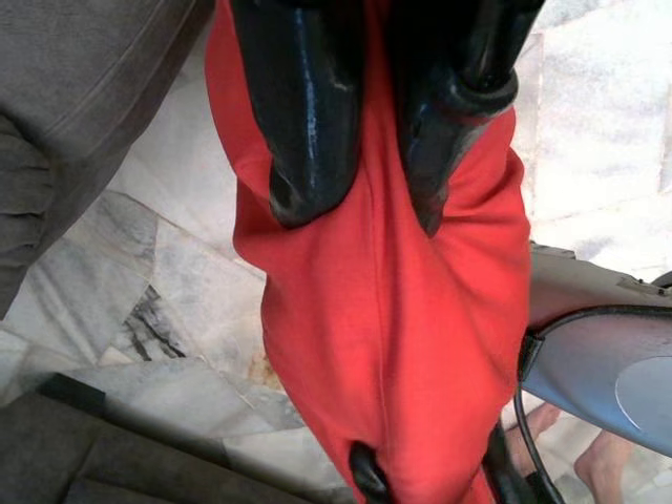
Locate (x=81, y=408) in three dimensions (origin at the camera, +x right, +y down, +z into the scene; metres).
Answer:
(-0.578, 0.354, 0.926)

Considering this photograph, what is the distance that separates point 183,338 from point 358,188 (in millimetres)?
972

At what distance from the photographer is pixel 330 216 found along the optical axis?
0.229 feet

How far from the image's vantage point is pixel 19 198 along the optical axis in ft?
0.950

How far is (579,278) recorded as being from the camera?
0.266 m

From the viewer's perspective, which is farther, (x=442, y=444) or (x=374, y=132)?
(x=442, y=444)

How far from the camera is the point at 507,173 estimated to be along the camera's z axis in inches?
4.67

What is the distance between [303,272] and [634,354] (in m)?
0.222

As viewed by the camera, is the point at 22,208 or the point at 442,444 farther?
the point at 22,208

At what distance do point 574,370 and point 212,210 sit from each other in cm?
71.0

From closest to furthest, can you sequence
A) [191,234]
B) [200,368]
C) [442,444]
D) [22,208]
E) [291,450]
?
1. [442,444]
2. [22,208]
3. [191,234]
4. [200,368]
5. [291,450]

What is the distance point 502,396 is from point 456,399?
24mm

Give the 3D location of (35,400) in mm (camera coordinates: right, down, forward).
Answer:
(-638, 313, 866)

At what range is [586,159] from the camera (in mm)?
825

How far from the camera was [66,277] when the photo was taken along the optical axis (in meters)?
0.857

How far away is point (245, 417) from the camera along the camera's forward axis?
3.528 ft

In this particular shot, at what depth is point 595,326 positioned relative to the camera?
23.5 cm

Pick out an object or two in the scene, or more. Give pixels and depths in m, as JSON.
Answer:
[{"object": "pillow", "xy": [389, 337], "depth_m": 0.078}]
